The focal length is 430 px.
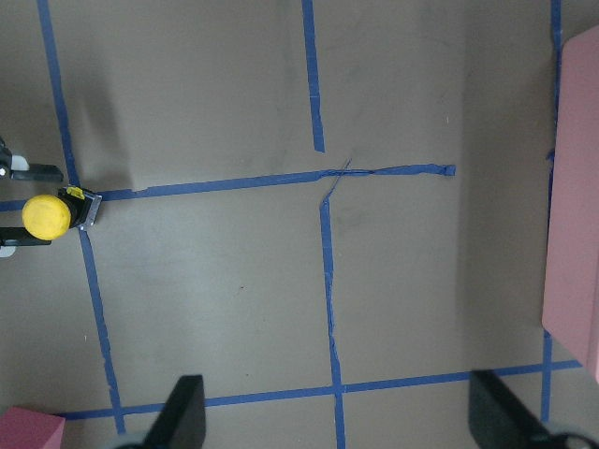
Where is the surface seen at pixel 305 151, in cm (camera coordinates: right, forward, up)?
(0.5, 42.7, 7.4)

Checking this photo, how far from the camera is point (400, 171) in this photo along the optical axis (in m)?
0.433

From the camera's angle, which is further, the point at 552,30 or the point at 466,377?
the point at 466,377

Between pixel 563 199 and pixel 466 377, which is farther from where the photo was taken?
pixel 466 377

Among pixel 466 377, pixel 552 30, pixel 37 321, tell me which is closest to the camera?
pixel 552 30

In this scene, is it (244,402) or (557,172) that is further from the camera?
(244,402)

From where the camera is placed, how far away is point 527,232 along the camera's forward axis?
1.478 ft

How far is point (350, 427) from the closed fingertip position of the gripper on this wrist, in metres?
0.370

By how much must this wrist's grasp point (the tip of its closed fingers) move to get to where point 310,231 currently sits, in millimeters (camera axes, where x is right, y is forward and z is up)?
(-3, 282, 52)

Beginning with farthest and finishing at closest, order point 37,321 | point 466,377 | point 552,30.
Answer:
point 466,377
point 37,321
point 552,30

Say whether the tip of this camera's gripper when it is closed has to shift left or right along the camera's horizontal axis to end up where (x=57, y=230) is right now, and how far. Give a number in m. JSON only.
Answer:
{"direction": "left", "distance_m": 0.212}

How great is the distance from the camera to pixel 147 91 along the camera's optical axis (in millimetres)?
410

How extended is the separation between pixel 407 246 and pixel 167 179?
9.92 inches

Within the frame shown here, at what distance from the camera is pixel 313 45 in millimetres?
408

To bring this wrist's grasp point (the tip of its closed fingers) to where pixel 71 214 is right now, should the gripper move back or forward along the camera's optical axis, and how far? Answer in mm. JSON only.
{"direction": "forward", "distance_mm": 204}

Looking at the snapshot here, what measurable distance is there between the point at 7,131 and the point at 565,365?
0.629 meters

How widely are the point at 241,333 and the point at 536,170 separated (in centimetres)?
34.7

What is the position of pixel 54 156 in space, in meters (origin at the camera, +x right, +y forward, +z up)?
(-0.238, 0.419, 0.067)

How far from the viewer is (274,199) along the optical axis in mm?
435

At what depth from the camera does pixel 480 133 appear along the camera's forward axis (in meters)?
0.429

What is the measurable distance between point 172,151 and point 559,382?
48.7cm

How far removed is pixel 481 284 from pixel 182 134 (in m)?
0.343

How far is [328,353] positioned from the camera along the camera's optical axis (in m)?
0.469

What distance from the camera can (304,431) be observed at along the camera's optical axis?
48.6 centimetres

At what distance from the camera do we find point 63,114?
41.2 centimetres

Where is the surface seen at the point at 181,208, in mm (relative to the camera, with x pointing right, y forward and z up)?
(-119, 433, 18)

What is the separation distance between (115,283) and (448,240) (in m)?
0.346
